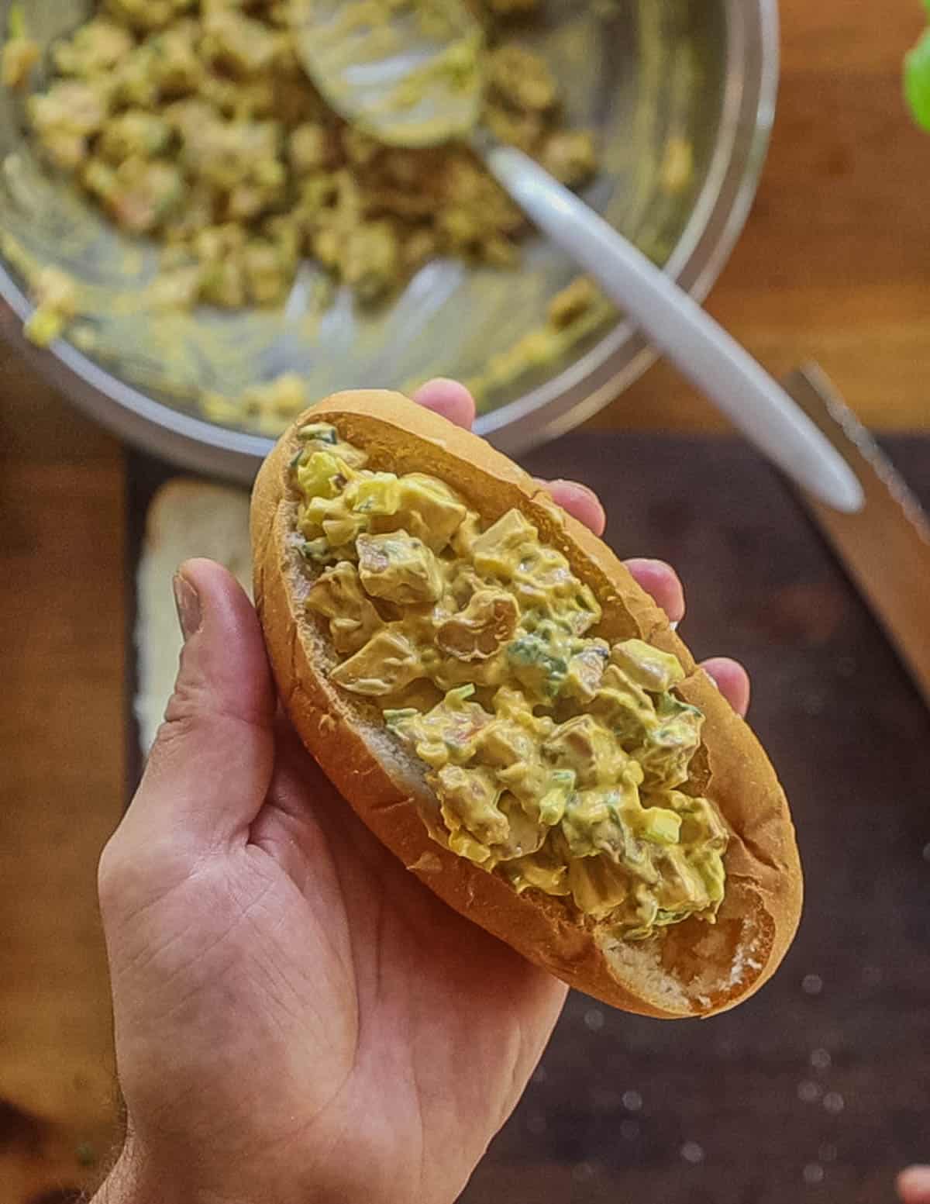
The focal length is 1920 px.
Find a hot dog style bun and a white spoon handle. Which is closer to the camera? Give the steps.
Hot dog style bun: pixel (516, 713), depth ≈ 39.4 cm
White spoon handle: pixel (680, 331), depth ≈ 50.2 cm
Compare the depths: 39.4 < 50.2
Answer: hot dog style bun
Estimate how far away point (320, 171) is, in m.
0.552
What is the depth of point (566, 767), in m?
0.392
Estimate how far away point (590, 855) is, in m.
0.394
